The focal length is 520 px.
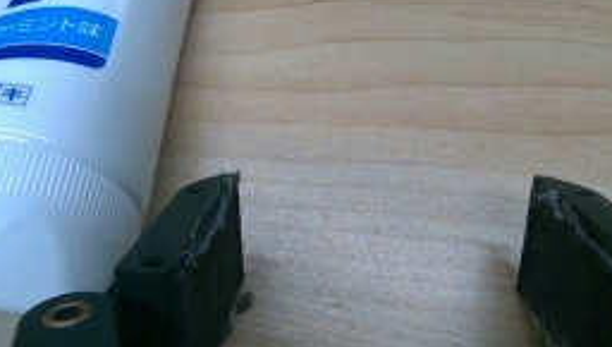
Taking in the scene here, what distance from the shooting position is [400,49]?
14.0 cm

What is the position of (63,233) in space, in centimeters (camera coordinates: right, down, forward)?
(-3.5, 0.9, 7.8)

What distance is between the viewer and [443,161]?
0.120 metres

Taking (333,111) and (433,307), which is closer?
(433,307)

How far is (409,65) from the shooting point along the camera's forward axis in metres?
0.136

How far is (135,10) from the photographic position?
10.8cm

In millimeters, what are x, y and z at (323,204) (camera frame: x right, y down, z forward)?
(4, 7, 117)

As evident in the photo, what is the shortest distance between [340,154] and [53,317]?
0.075 meters

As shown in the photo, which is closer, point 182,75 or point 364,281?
point 364,281

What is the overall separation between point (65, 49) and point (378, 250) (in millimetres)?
70

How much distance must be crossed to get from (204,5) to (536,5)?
0.310 ft

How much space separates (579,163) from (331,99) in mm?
62

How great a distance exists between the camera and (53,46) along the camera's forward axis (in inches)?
3.68

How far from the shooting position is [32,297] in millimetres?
73

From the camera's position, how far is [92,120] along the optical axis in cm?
8.9

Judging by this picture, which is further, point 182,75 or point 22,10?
point 182,75

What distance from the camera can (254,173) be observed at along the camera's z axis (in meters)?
0.122
